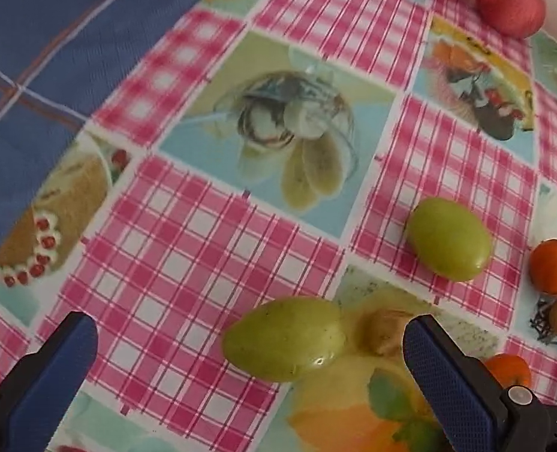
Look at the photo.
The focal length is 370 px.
Operator: What's the distance from my viewpoint to the green fruit seen at column 285, row 338 (m)?
Robot: 0.143 metres
Operator: Depth of the spot at column 361, row 163 from the viewer (m)?
Robot: 0.215 metres
Operator: Find the depth of the spot at column 547, row 99. In m, please.
Robot: 0.269 metres
